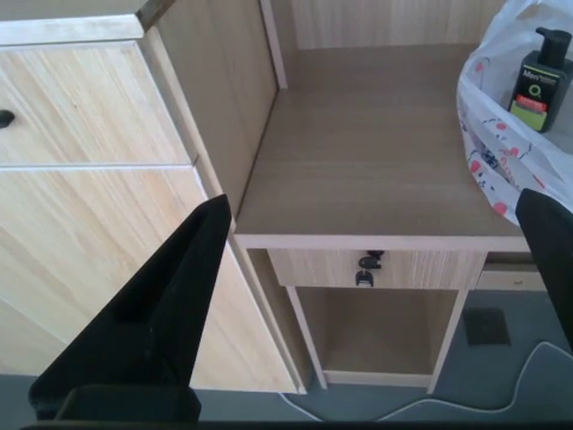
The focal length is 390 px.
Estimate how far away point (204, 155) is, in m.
0.40
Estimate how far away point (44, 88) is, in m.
0.34
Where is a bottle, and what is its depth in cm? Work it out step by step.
Location: (548, 69)
Edges: (521, 68), (567, 87)
Span in pixels = √((567 − 521)² + (87 − 68)²) = 50 px
True span ≈ 6.0 cm
Depth = focal length × true span / span in pixels = 390 × 6.0 / 50 = 46.8 cm
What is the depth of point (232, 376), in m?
0.84
